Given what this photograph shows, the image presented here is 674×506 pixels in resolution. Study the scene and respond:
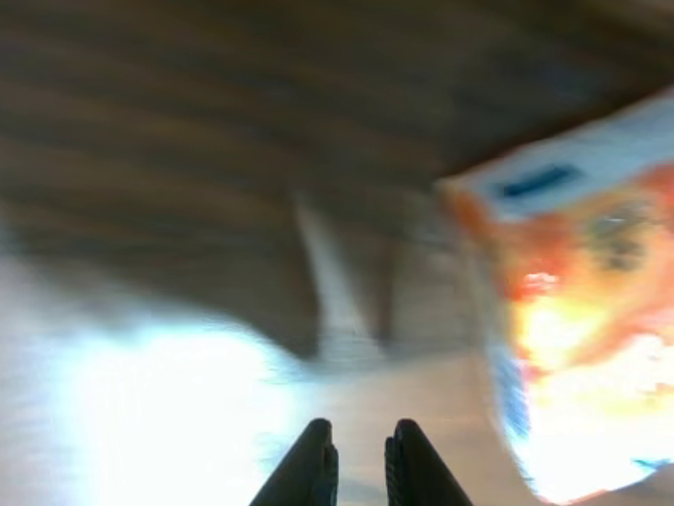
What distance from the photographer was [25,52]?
73mm

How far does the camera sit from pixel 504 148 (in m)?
0.096

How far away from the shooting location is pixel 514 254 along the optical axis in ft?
0.243

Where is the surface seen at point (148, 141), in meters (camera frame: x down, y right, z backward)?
(-0.017, -0.029, -0.082)

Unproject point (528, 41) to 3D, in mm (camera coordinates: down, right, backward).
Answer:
(-37, 33, -88)

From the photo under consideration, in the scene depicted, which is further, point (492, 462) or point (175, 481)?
point (492, 462)

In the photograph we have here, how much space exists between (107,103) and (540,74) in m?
0.073

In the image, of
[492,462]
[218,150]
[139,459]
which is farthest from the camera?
[492,462]

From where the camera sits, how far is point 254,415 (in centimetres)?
11.2

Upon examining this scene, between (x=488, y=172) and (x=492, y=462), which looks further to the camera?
(x=492, y=462)

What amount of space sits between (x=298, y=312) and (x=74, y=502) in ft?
0.216

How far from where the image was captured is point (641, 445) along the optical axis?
3.83 inches

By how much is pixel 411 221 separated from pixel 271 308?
0.032 metres

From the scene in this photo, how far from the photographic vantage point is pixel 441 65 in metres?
0.087

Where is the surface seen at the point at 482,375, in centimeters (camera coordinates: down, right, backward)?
(3.0, 3.5, -12.2)

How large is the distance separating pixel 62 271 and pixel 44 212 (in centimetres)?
1.1

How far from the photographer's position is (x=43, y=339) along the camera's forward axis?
0.093m

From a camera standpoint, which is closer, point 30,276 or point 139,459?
point 30,276

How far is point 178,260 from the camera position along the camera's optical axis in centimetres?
9.2

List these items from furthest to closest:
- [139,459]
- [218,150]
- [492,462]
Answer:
[492,462] → [139,459] → [218,150]

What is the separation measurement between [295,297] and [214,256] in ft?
0.058

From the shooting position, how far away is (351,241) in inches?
3.85

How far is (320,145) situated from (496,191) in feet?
0.101
